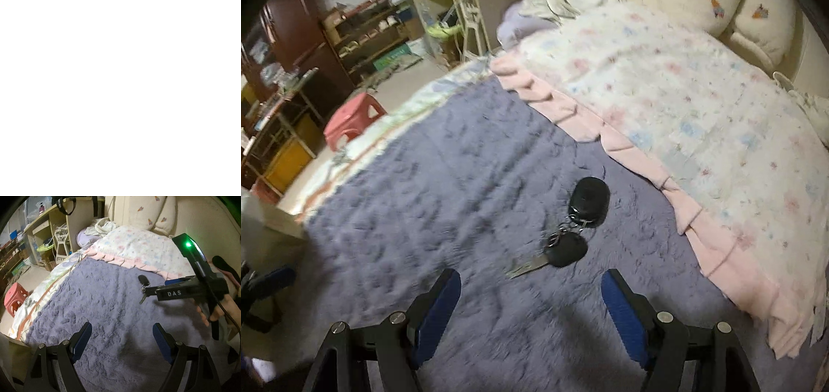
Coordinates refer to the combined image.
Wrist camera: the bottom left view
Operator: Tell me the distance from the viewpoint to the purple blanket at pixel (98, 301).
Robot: 25.6 cm
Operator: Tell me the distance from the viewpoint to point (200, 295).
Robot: 8.7 cm
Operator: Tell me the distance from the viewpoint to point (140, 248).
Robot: 37.8 cm
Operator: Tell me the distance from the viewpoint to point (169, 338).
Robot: 7.8 cm
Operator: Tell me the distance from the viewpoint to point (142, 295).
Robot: 28.3 cm
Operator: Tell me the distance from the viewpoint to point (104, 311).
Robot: 23.8 cm
